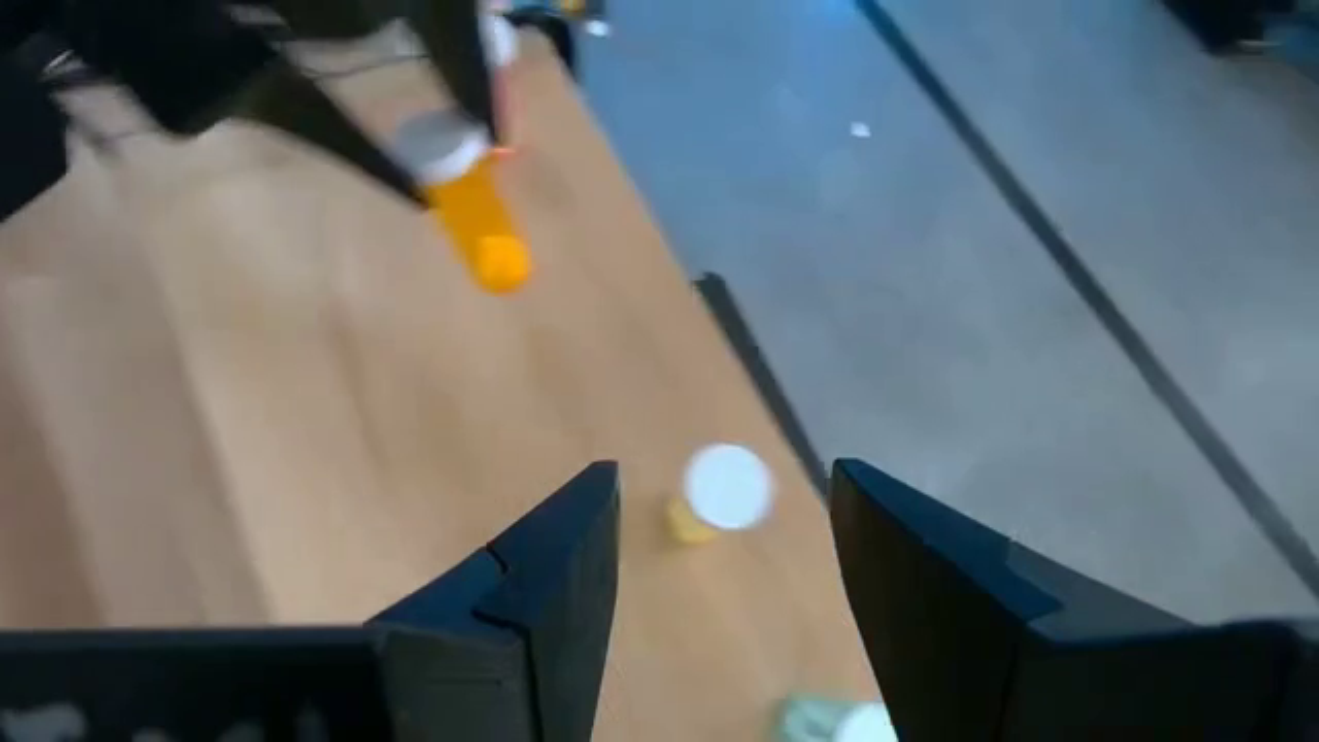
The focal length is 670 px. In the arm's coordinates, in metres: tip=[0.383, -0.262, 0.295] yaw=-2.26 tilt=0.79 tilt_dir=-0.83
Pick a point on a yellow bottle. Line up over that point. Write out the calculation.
Yellow bottle: pixel (718, 495)
Going straight down, the gripper lands at: (639, 589)
Offset right in the image ≈ 0.017 m
Offset up in the image ≈ 0.020 m
Image right, in the arm's axes = (cos(yaw), sin(yaw)) = (cos(-2.26), sin(-2.26)) = (-0.636, -0.772)
Image up, in the arm's axes = (-sin(yaw), cos(yaw)) = (0.772, -0.636)
Move = offset right × image right + offset up × image up = 0.017 × (-0.636, -0.772) + 0.020 × (0.772, -0.636) = (0.005, -0.026) m
New position = tip + move = (0.383, -0.262) + (0.005, -0.026) = (0.388, -0.288) m
Length of the move = √(0.005² + (-0.026)²) = 0.026 m
Lined up already (within 0.02 m)? 0.026 ≥ 0.02, so no
